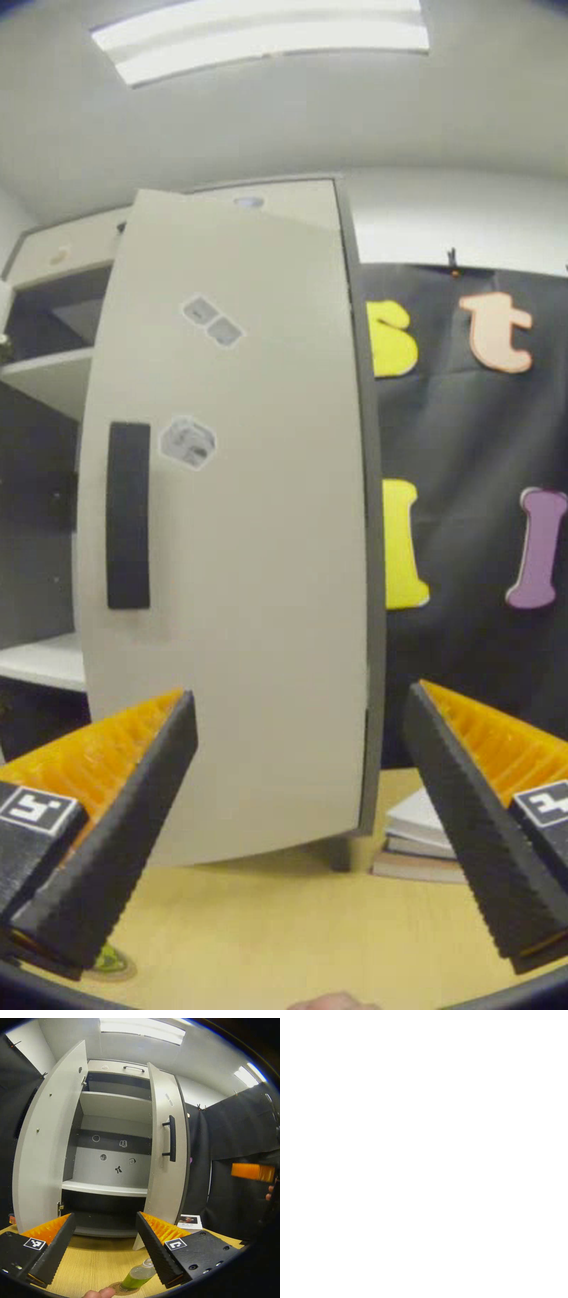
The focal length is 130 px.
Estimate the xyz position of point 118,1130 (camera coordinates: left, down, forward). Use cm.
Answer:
(12.0, -18.7, 70.9)

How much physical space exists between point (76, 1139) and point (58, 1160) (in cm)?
32.8

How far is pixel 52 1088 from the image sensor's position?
0.575 feet

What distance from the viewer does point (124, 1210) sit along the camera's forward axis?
0.66 meters

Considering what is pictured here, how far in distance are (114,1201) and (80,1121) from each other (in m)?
0.54

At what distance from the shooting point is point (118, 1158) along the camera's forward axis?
698 mm

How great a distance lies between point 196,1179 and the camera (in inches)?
46.54

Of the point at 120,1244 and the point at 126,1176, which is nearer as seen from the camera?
the point at 120,1244

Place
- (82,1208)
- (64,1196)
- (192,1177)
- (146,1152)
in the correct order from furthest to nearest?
(192,1177) > (146,1152) > (82,1208) > (64,1196)

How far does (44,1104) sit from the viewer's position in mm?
164

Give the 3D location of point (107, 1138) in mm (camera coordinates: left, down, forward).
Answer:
(184, -126, 681)

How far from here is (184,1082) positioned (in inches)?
57.61

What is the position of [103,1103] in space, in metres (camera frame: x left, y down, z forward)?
(0.165, -0.308, 0.548)

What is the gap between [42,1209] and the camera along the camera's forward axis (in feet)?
0.63

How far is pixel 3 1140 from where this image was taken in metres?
0.42

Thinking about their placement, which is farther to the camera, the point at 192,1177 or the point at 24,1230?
the point at 192,1177

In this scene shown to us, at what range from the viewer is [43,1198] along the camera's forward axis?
20.0 cm

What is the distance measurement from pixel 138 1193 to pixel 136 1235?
21.1 centimetres

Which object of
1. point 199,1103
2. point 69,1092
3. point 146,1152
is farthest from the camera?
point 199,1103

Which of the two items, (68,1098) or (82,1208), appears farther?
(82,1208)

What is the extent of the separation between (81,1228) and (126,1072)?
851 mm

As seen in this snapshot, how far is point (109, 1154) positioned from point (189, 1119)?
1.00 meters

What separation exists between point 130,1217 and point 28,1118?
0.67 meters
